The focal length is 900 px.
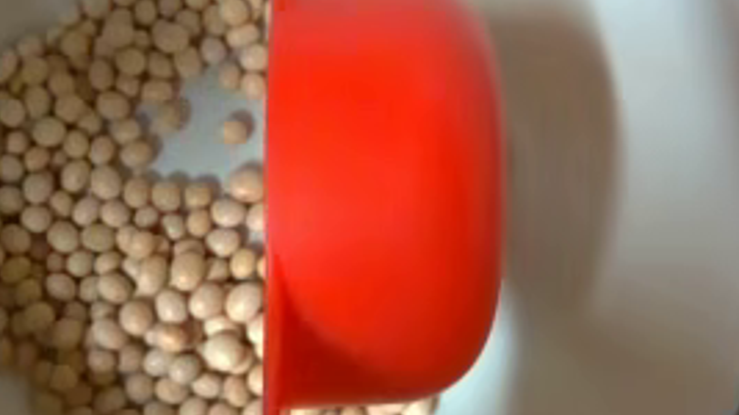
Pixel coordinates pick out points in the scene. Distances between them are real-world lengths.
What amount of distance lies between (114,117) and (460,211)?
117 mm

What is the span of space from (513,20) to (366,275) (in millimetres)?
103

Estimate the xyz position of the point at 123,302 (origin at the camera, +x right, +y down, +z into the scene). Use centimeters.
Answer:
(-5.3, 2.0, 18.6)

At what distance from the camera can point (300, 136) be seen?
98mm

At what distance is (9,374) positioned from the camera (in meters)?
0.181

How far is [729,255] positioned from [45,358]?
0.132m

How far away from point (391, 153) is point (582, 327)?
8.7cm

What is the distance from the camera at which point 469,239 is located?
0.101m

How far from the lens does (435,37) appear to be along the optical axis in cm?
10.6

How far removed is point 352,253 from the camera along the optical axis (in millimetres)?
97

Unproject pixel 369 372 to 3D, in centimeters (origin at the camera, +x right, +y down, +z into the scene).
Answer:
(0.0, 1.8, 10.0)

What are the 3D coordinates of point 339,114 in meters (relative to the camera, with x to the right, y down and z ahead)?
(-0.004, -0.010, 0.099)

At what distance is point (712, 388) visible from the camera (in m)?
0.134

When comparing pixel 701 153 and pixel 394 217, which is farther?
pixel 701 153

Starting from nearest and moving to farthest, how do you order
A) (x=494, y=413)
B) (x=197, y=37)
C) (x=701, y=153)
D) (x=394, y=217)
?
1. (x=394, y=217)
2. (x=701, y=153)
3. (x=494, y=413)
4. (x=197, y=37)

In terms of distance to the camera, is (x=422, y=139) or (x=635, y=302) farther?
(x=635, y=302)

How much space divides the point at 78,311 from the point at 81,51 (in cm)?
5.7

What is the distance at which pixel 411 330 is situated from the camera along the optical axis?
9.9 cm

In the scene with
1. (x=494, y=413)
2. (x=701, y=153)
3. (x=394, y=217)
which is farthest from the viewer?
(x=494, y=413)

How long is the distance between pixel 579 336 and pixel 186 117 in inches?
3.70

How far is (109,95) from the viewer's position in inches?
7.65

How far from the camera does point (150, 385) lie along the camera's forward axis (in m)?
0.185

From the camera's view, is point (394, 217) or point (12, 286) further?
point (12, 286)
